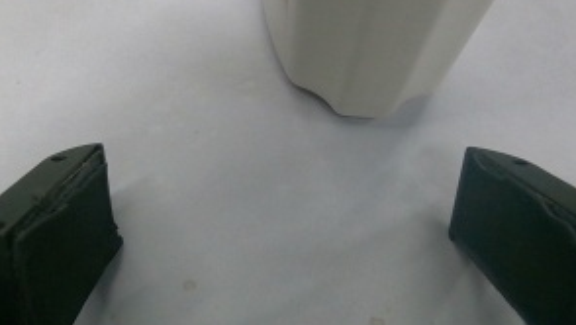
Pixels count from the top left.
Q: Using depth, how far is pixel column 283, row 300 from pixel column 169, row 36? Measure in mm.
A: 84
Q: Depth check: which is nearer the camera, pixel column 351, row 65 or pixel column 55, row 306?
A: pixel column 55, row 306
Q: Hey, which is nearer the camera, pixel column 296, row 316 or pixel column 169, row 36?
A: pixel column 296, row 316
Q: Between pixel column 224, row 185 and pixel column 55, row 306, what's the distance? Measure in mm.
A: 51
